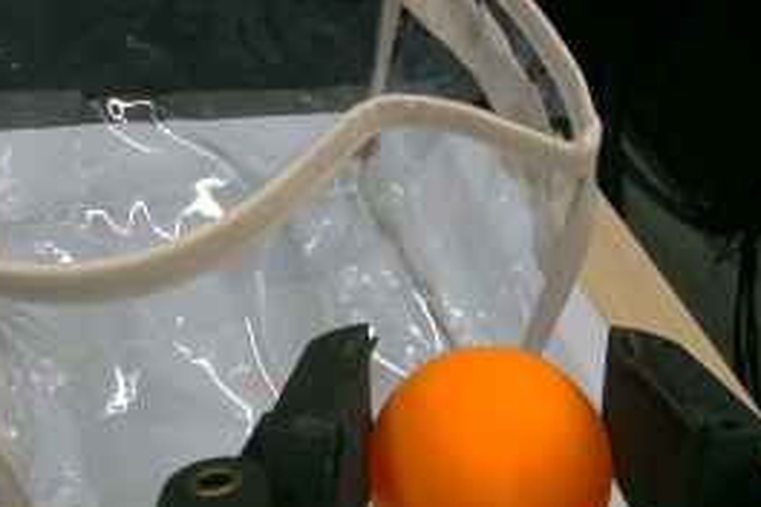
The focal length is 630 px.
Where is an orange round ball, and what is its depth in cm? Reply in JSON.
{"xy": [491, 470], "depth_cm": 8.4}
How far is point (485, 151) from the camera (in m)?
0.498
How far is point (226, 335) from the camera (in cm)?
34.5
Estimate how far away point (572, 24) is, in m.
1.354
